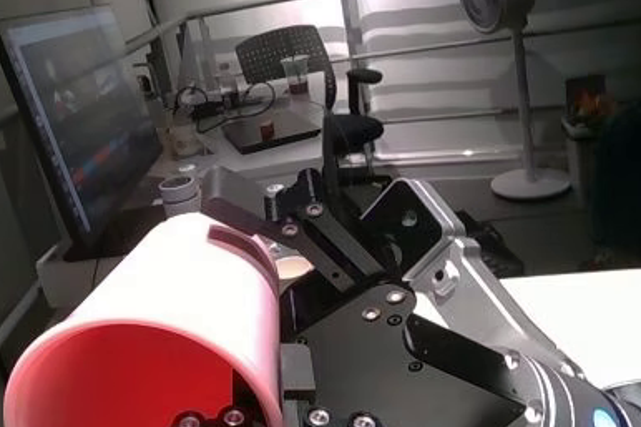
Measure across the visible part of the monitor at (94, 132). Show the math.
Real size ≈ 36.0 cm
Edges: (47, 13), (122, 203)
Apparent size = sqrt((122 - 47)^2 + (203 - 13)^2) = 204 px
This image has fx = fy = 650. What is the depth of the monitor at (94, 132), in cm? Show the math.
Depth = focal length * real size / apparent size = 650 * 36.0 / 204 = 114.7 cm
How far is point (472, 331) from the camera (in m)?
0.317
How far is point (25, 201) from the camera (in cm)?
133.6
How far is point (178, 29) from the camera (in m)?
3.301
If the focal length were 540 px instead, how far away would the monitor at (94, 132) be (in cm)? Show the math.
Depth = focal length * real size / apparent size = 540 * 36.0 / 204 = 95.3 cm
